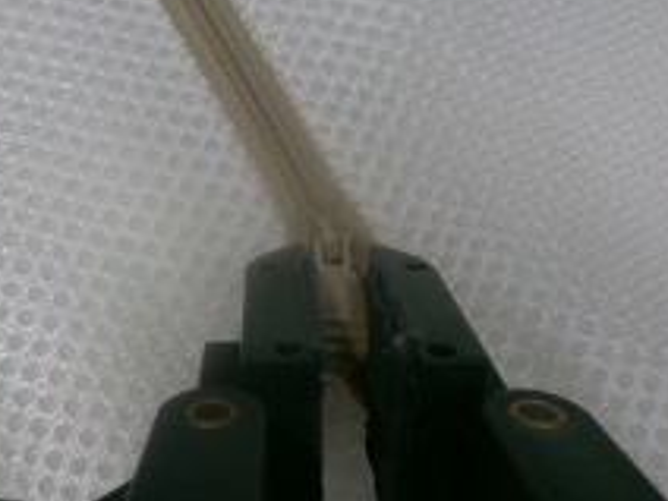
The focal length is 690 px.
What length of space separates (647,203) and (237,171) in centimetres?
8.5

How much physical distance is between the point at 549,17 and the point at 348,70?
0.048m

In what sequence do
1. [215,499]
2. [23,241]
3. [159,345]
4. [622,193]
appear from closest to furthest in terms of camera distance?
[215,499] < [159,345] < [23,241] < [622,193]

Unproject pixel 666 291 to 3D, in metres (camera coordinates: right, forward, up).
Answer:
(0.065, 0.141, -0.008)

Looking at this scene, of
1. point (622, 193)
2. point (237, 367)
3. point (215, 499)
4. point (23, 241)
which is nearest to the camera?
point (215, 499)

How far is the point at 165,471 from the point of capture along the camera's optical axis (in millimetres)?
61

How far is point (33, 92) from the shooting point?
0.133 metres

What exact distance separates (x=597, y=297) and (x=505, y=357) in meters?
0.031

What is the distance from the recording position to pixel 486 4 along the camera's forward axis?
15.5 centimetres

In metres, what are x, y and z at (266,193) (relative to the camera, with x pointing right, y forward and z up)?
(-0.012, 0.120, 0.010)

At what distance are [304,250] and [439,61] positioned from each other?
65 millimetres

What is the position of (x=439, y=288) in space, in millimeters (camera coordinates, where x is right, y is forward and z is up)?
(14, 93, -5)

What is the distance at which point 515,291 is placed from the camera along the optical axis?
135 millimetres

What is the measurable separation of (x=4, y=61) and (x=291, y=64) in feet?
0.193

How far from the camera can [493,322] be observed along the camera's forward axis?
124 mm

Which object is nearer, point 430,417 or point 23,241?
point 430,417

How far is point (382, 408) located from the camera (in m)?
0.086

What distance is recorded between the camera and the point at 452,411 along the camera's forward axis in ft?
0.251

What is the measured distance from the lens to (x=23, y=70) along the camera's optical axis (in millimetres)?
135

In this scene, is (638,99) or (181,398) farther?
(638,99)

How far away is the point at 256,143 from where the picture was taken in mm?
132

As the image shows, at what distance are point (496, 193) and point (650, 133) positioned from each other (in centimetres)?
3.7
